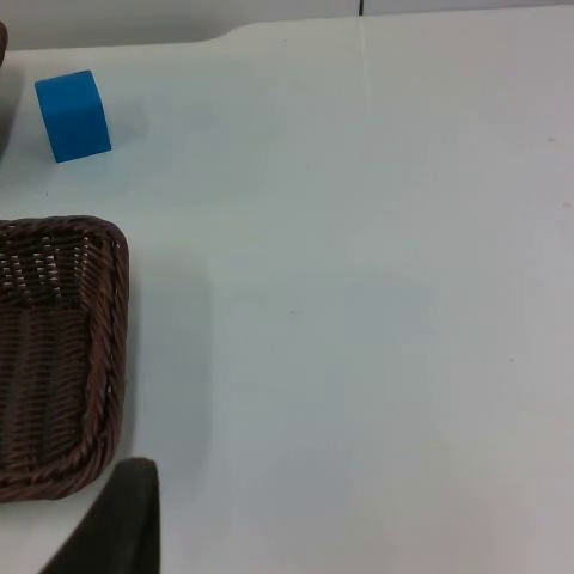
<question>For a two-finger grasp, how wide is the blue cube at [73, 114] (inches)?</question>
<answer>About 2 in.</answer>
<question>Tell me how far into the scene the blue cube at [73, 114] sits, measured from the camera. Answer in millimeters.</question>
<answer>About 587 mm.</answer>
